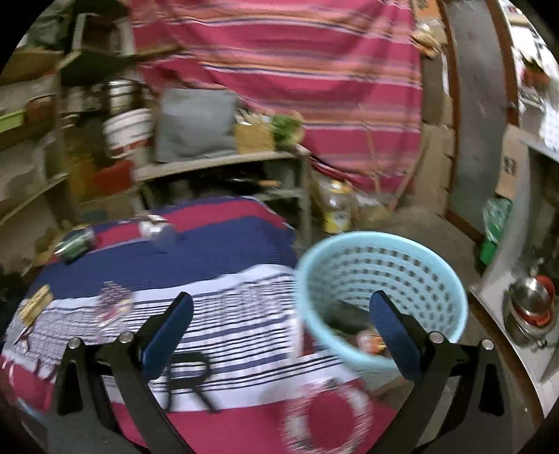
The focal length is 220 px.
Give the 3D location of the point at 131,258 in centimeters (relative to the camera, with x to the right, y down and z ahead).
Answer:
(-30.6, 6.0, 36.4)

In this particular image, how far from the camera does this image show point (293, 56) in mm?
925

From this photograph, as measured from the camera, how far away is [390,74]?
39.90 inches

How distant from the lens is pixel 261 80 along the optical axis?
0.973 metres

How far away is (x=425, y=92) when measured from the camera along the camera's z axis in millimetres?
1077

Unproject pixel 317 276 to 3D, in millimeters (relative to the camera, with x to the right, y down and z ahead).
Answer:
(57, 72, 322)

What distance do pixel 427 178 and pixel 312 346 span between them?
1683mm

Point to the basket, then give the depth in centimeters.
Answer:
[401,282], 34.6 centimeters

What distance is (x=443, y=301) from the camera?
246 millimetres

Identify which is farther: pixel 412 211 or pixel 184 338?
pixel 412 211

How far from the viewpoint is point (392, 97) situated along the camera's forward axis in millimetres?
1098

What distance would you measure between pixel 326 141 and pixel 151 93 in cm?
113.1

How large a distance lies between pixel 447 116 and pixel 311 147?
42.09 inches

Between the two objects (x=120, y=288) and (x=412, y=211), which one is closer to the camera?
(x=120, y=288)

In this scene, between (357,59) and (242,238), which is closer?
(242,238)

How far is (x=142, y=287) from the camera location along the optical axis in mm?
293

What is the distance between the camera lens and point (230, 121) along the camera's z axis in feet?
2.666

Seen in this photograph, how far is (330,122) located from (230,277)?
1197mm
